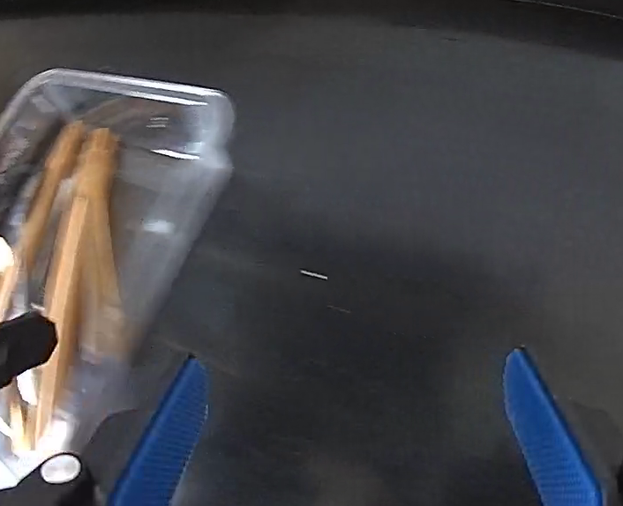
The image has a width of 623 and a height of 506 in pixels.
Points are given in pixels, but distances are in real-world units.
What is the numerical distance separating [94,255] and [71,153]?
8.8cm

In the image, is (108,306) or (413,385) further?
(108,306)

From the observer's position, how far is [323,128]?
0.283m

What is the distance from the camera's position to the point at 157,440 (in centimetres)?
9.0

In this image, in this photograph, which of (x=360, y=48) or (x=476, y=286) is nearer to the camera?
(x=476, y=286)

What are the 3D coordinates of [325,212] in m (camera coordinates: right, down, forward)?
(0.006, -0.019, 0.259)

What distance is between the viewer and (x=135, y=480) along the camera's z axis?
3.13 inches

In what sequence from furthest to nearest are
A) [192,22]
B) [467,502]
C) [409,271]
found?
[192,22]
[409,271]
[467,502]

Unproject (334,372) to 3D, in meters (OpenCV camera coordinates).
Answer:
(0.009, 0.050, 0.223)

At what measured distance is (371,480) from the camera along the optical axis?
198 millimetres

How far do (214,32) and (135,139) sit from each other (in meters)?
0.096

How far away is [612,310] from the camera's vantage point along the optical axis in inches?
7.67

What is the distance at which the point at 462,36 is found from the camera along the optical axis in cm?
28.3

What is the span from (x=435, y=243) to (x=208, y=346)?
11.3 cm

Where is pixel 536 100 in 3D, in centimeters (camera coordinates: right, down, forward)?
(11.3, -7.7, 24.9)

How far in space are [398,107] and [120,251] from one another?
6.68 inches

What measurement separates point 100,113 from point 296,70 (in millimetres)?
133

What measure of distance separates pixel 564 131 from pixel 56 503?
0.822ft

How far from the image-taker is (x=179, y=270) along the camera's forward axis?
27.1 cm

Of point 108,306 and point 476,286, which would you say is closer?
point 476,286

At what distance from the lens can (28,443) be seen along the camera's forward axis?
251mm

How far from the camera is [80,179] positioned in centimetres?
32.0

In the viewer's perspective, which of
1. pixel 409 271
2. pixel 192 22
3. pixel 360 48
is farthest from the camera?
pixel 192 22
